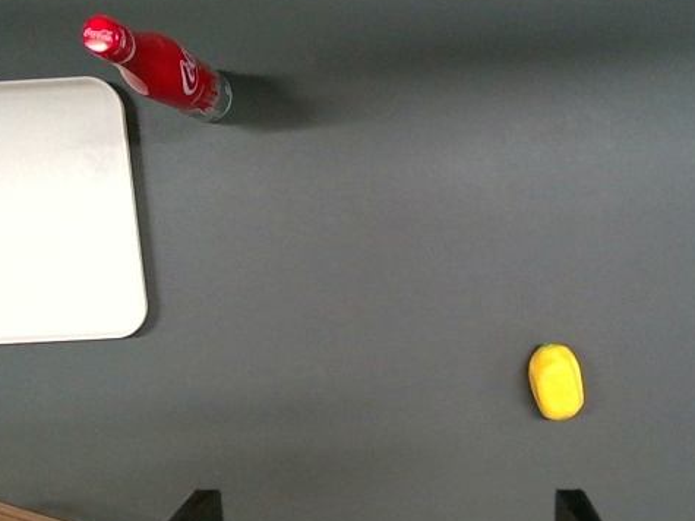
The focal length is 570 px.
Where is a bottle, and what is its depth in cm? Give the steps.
Location: (152, 63)
Opposite edges: (142, 94), (170, 38)
Apparent size = sqrt((170 - 142)**2 + (94 - 38)**2) = 63 px
True size ~ 5.1 cm
Depth = focal length * true size / apparent size = 570 * 5.1 / 63 = 46.1 cm
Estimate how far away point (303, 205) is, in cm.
58.2
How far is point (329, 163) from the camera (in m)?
0.576
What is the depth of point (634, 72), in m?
0.562
